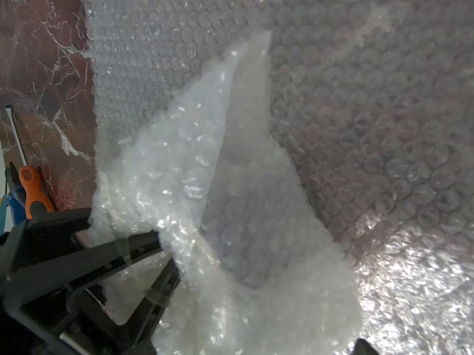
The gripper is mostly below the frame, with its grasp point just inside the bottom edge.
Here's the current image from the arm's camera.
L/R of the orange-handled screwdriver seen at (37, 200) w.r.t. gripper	Left.
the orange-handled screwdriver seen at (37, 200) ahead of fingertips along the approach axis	255 mm.
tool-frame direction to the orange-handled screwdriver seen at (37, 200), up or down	Down.
